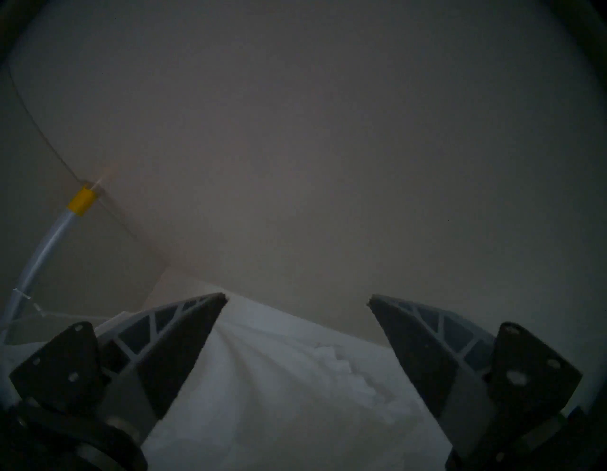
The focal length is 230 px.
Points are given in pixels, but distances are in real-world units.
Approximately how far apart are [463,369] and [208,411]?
43.6cm

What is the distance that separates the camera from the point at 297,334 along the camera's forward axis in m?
0.41

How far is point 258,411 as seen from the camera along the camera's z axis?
34.2cm

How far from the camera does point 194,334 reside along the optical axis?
0.285 feet

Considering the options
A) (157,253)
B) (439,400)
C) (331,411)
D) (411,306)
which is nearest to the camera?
(439,400)

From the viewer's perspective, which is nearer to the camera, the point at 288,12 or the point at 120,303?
the point at 288,12

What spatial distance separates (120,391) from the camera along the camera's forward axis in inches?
1.96

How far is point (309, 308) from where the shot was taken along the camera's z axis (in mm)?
352

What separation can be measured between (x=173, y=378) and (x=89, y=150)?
0.23 metres

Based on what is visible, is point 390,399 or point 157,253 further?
point 157,253

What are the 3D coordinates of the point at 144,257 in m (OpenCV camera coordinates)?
(-0.292, 0.047, 0.407)

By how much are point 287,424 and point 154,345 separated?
37.9 centimetres

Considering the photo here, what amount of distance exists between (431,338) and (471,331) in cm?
1.4

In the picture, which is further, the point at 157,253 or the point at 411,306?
the point at 157,253

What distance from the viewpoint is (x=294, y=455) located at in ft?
0.99

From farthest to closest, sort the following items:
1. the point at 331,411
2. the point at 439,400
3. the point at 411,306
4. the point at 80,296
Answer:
the point at 331,411 > the point at 80,296 > the point at 411,306 > the point at 439,400

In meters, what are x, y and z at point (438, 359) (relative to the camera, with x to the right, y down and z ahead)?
(0.044, 0.040, 0.066)

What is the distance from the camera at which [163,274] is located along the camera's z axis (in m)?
0.47

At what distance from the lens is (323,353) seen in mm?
388

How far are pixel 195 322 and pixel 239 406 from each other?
36.6 cm

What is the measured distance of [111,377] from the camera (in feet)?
0.17

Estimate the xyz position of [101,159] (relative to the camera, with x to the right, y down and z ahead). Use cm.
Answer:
(-19.1, -7.0, 19.2)

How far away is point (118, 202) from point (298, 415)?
407 millimetres
